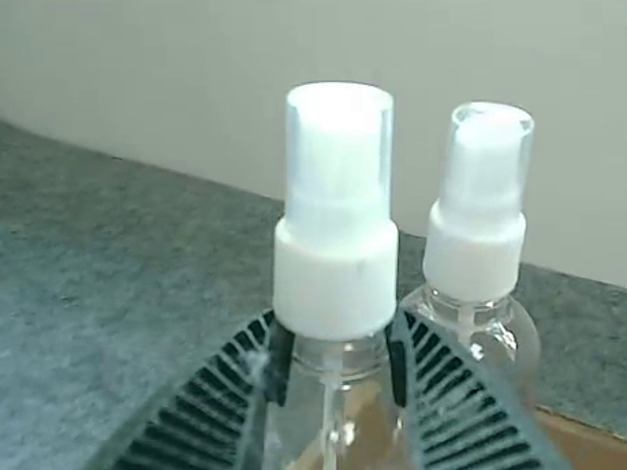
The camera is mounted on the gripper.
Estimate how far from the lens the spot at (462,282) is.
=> 0.136 m.
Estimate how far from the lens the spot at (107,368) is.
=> 0.284 m.
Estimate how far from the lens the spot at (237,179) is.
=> 0.455 m.
